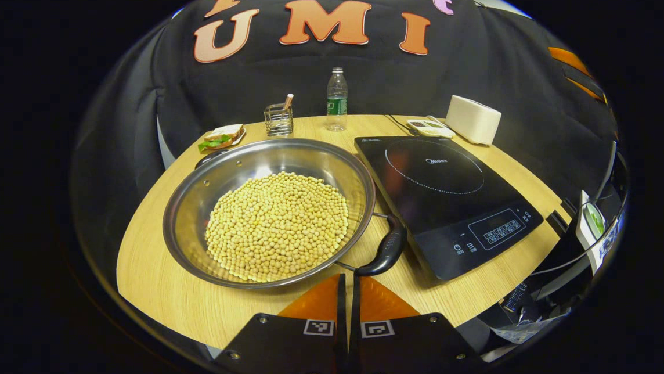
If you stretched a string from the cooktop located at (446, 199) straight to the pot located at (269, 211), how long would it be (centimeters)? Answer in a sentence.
Taking depth into account, the cooktop located at (446, 199) and the pot located at (269, 211) are 25.3 centimeters apart.
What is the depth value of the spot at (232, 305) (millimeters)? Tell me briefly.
The spot at (232, 305) sits 152 millimeters from the camera.
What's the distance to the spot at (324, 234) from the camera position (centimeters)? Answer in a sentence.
In this image, the depth of the spot at (324, 234) is roughly 22.1 centimeters.
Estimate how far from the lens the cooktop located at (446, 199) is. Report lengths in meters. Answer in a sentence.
Measured from the camera, the cooktop located at (446, 199) is 0.223 meters away.
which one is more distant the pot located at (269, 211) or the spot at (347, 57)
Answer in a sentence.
Between the spot at (347, 57) and the pot located at (269, 211), the one that lies farther from the camera is the spot at (347, 57).
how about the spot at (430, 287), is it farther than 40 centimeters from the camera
Nope.
